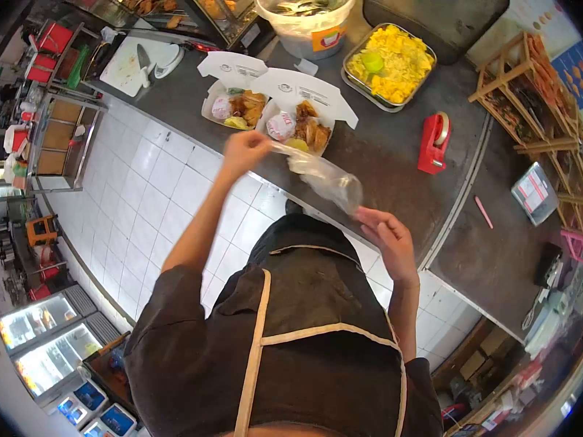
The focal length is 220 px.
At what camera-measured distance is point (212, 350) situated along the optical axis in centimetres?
17.3

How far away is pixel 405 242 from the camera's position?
0.35 m

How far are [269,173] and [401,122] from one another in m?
0.41

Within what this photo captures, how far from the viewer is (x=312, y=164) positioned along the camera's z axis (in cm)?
39.4

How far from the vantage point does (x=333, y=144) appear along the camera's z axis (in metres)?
0.59

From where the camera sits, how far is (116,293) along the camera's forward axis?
1834 mm

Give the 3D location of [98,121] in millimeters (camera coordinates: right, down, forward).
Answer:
(-2069, -1031, 1539)

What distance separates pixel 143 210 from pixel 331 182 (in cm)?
178.6

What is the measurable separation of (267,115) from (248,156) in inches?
9.98

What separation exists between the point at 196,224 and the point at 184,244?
1.59 inches

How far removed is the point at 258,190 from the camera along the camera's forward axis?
145.9cm

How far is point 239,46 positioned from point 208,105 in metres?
0.21

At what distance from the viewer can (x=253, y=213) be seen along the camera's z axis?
4.805ft

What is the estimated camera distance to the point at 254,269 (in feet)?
1.23

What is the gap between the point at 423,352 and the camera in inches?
58.93

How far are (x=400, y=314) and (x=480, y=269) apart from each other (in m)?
0.48

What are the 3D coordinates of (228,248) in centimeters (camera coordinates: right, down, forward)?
(-44.4, 21.1, 154.0)

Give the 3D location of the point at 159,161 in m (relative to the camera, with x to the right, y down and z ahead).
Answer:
(-1.083, -0.467, 1.558)
